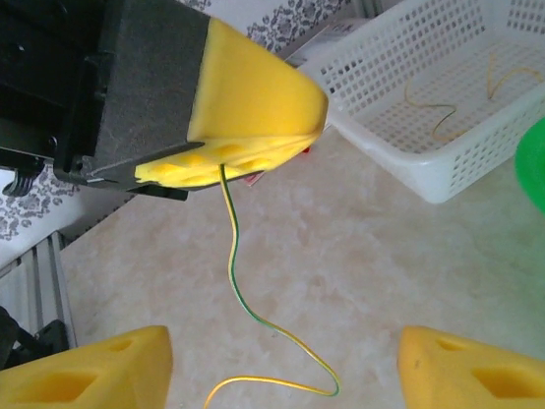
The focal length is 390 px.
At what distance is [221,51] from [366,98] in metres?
0.456

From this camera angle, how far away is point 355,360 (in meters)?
0.326

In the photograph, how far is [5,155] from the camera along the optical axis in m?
0.125

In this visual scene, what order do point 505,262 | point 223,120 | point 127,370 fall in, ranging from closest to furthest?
point 127,370 < point 223,120 < point 505,262

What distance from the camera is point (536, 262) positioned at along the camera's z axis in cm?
31.8

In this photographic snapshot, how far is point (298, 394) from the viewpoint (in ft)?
1.070

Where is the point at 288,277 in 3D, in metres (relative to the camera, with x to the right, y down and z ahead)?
(0.017, 0.078, 0.411)

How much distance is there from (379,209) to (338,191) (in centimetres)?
6.1

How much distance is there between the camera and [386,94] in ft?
1.731

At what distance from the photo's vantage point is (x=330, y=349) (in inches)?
13.42

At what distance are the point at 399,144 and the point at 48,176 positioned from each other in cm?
54.2

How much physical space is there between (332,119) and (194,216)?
0.254 metres

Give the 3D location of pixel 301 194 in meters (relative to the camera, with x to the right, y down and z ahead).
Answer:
(0.037, -0.013, 0.489)

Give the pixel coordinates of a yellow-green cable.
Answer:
[232, 255]

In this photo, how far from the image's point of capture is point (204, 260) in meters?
0.480

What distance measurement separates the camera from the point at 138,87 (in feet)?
0.361

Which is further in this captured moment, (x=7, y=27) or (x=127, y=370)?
(x=7, y=27)

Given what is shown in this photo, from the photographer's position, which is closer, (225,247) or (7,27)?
(7,27)

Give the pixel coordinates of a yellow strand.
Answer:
[438, 105]
